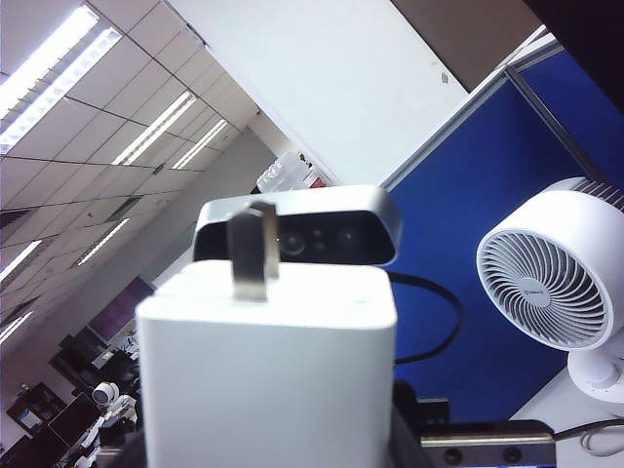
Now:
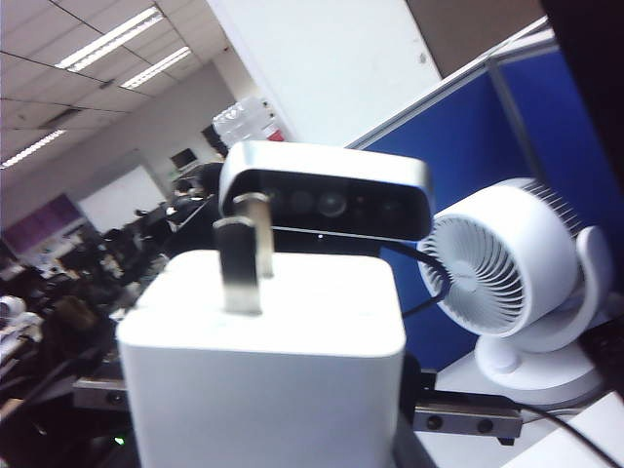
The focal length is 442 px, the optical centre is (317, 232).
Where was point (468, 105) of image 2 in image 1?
[497, 117]
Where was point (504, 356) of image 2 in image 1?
[600, 369]
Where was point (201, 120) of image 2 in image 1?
[247, 184]
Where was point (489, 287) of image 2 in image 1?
[564, 298]
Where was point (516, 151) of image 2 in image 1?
[559, 151]
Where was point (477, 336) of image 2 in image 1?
[566, 353]
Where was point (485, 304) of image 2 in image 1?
[564, 318]
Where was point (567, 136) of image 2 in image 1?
[610, 126]
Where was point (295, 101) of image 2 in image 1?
[329, 148]
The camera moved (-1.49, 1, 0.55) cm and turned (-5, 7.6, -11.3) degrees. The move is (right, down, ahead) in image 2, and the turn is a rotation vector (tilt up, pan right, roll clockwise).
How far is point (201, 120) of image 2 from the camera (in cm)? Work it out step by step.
In image 1: (247, 184)
Lens distortion: small
With the camera's turn undone = (247, 184) rotated by (5, -7.6, 11.3) degrees = (199, 123)
Disparity in y = 123 - 120 = 3 px, too small to triangulate
Depth by eye ≈ 569.1 cm
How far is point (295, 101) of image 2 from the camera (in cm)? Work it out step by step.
In image 1: (329, 148)
Lens distortion: small
With the camera's turn undone = (329, 148) rotated by (5, -7.6, 11.3) degrees = (291, 105)
Disparity in x = 291 - 295 = -4 px, too small to triangulate
Depth by eye ≈ 161.9 cm
